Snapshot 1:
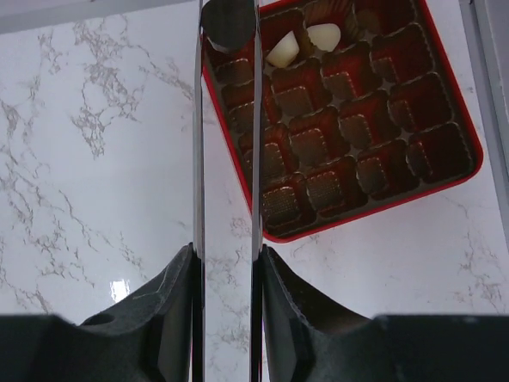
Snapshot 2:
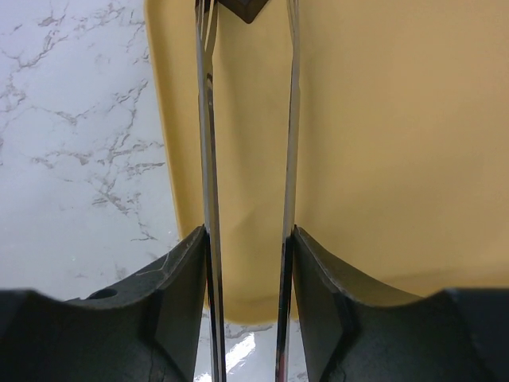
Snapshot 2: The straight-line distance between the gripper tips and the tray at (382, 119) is 4.0 in.
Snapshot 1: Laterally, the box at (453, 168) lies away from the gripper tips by 7.4 in to the right.
